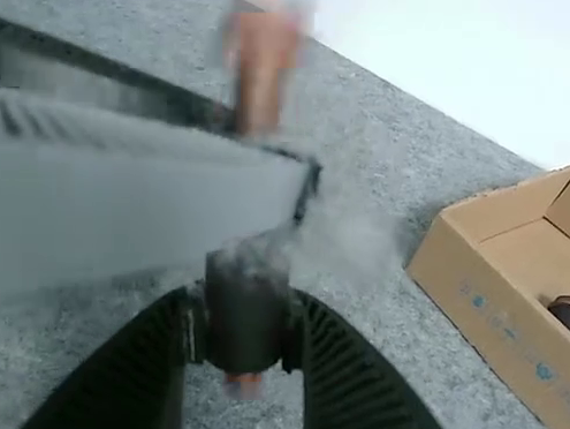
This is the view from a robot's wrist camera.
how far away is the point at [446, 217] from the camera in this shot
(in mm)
approx. 280 millimeters
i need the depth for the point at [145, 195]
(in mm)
approx. 81 millimeters
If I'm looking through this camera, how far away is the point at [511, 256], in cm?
approx. 35.0 centimeters
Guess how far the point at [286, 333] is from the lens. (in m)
approx. 0.122 meters
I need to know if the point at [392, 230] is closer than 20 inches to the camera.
yep
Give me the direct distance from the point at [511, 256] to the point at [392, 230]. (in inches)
approx. 3.2 inches
